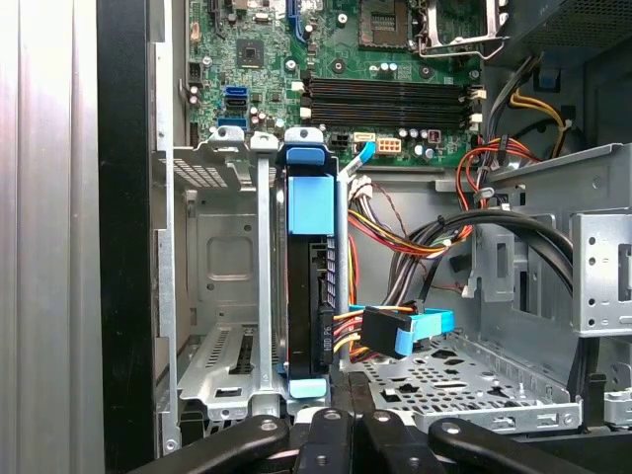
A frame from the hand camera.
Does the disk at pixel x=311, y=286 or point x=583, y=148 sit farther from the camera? point x=583, y=148
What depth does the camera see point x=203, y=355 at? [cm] 23.8
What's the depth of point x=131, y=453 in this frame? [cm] 15.3
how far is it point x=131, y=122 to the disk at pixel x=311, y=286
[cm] 10.2
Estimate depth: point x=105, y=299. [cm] 15.1
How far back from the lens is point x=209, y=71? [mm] 309
